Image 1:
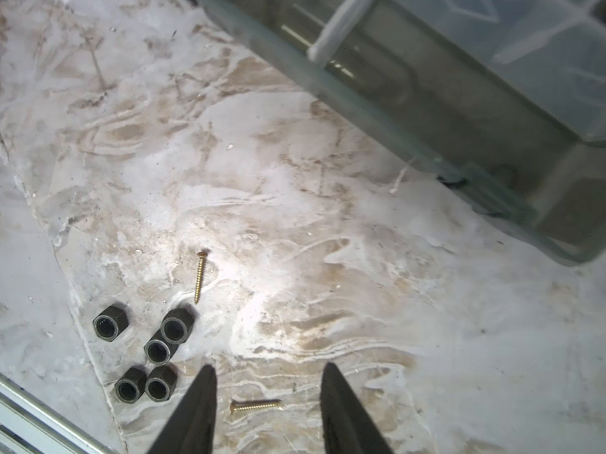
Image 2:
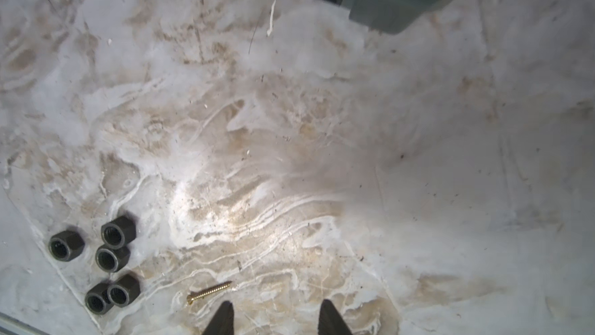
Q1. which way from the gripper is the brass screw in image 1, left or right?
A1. left

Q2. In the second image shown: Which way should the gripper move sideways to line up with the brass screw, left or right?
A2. left

